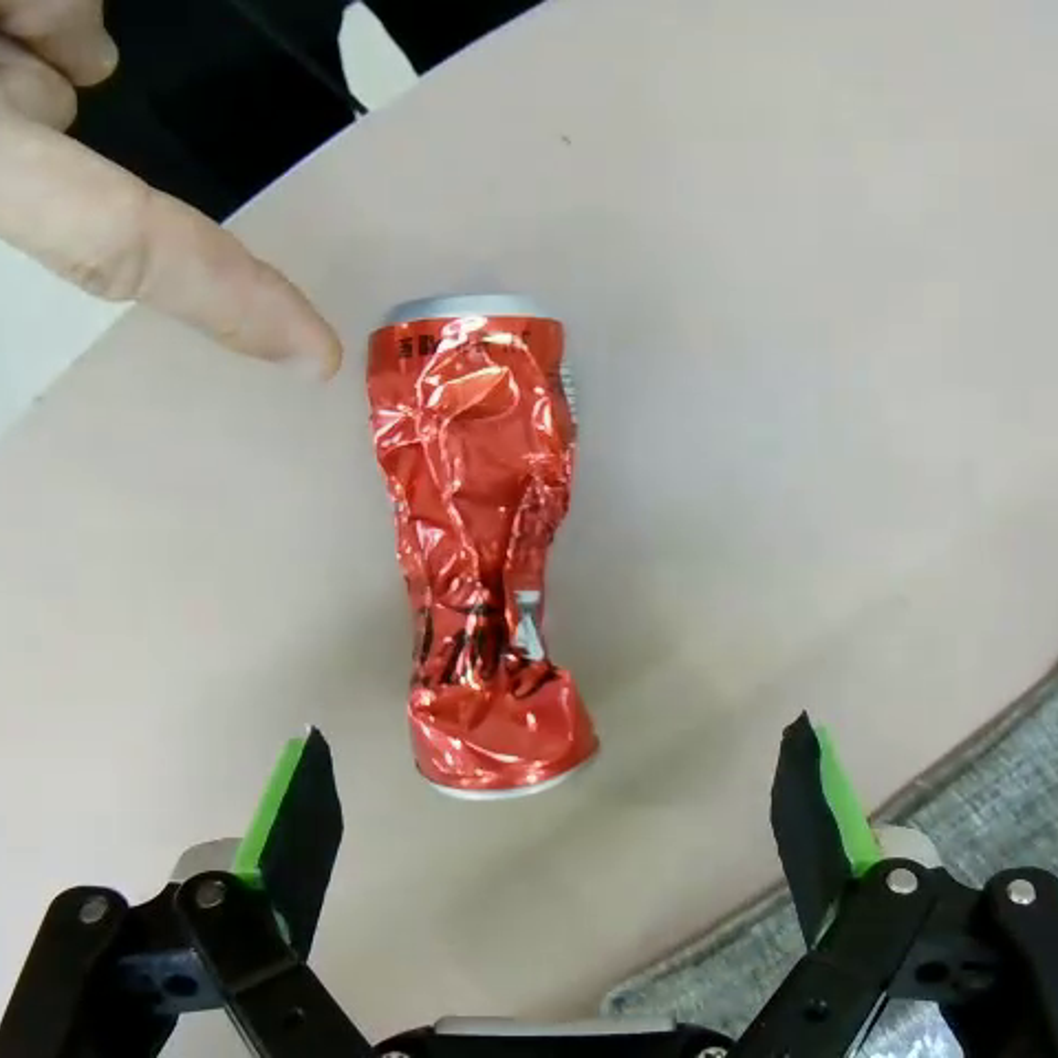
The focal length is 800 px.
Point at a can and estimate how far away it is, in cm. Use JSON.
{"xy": [483, 554], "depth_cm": 19.7}
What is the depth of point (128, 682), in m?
0.252
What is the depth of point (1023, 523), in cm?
22.6
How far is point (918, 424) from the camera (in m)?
0.226
